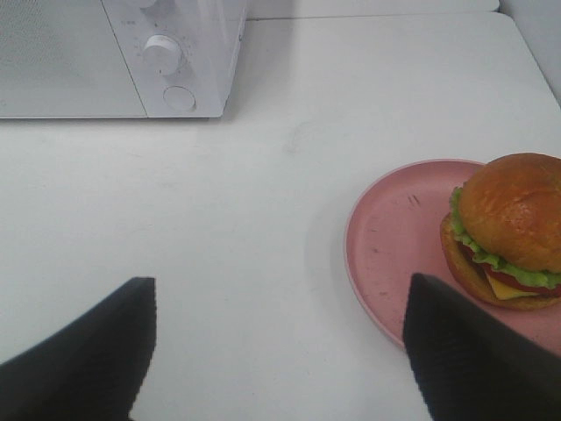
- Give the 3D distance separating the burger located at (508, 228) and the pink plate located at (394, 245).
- 10.5 cm
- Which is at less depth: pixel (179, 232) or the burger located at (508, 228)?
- The burger located at (508, 228)
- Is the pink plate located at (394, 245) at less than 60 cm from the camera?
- Yes
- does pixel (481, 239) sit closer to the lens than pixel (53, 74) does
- Yes
